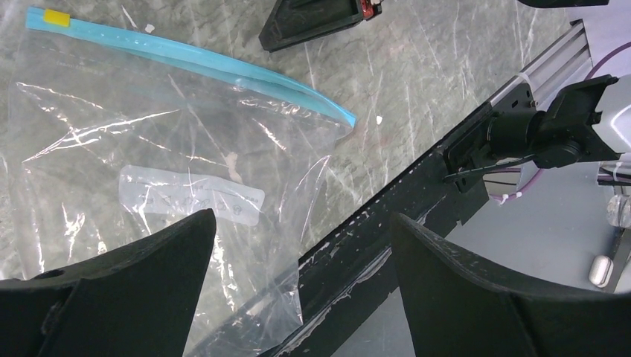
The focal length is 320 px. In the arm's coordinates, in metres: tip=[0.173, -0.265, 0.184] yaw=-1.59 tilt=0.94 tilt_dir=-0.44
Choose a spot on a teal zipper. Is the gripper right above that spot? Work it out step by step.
Teal zipper: pixel (180, 55)
Where the gripper would land: (220, 189)
Error right in the image ≈ -0.034 m
Error up in the image ≈ 0.115 m
Image right, in the arm's axes = (cos(yaw), sin(yaw)) = (cos(-1.59), sin(-1.59)) = (-0.019, -1.000)
Image up, in the arm's axes = (-sin(yaw), cos(yaw)) = (1.000, -0.019)
Move = error right * image right + error up * image up = -0.034 * (-0.019, -1.000) + 0.115 * (1.000, -0.019) = (0.116, 0.032) m
New position = tip + move = (0.173, -0.265) + (0.116, 0.032) = (0.289, -0.233) m
Distance to move = sqrt(0.116^2 + 0.032^2) = 0.120 m
Lined up (within 0.02 m)? 0.120 >= 0.02, so no
